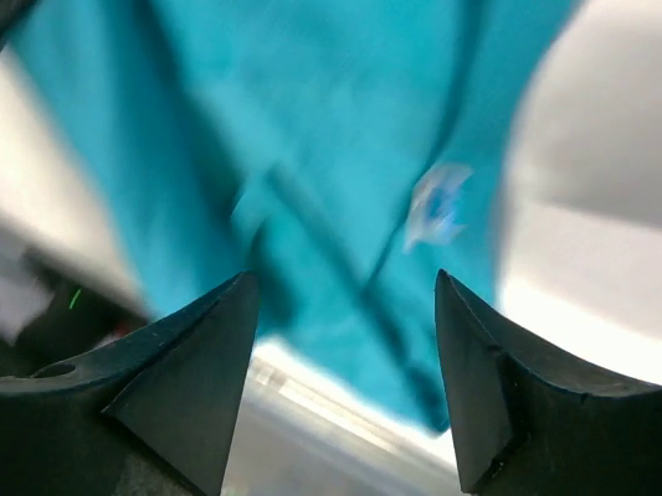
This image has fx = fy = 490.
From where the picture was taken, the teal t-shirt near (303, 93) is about 0.174 m away.
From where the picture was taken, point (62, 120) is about 0.204 m away.
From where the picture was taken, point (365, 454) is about 0.400 m away.
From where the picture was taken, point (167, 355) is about 0.088 m away.
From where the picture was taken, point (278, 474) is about 0.619 m away.
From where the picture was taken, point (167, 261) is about 0.228 m away.
